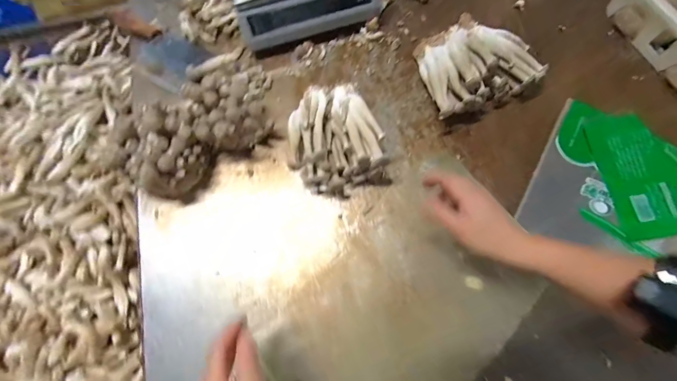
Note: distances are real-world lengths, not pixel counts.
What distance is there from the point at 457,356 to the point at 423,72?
46.3 cm

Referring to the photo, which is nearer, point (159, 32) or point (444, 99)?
point (444, 99)

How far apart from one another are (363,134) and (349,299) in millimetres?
256

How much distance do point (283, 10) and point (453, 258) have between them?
51.2 cm

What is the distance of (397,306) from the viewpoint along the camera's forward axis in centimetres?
47.3

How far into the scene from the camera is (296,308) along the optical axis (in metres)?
0.474

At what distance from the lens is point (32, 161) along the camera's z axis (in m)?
0.624

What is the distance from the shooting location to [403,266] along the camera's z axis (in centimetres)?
48.5

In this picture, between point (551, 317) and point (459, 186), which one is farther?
point (551, 317)

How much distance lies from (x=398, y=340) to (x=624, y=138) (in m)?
0.494

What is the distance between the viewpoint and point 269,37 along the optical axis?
0.572 metres

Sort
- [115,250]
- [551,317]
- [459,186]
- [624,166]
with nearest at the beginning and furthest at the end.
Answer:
[459,186], [551,317], [624,166], [115,250]

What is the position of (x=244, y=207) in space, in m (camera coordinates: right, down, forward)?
(-0.161, 0.029, 0.531)

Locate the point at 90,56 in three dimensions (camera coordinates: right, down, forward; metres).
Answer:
(-0.651, -0.352, 0.811)

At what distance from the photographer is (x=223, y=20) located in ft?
2.054

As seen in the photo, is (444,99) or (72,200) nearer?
(444,99)

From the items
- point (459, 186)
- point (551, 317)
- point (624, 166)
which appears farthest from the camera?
point (624, 166)

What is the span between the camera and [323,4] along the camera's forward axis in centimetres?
55.5

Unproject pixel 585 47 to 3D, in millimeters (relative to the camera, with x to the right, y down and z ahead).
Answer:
(526, -304, 659)

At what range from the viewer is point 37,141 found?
635 millimetres

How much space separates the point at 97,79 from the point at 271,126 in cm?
50.1

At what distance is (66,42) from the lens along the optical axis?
2.661 ft

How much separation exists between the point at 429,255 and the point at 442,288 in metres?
0.053
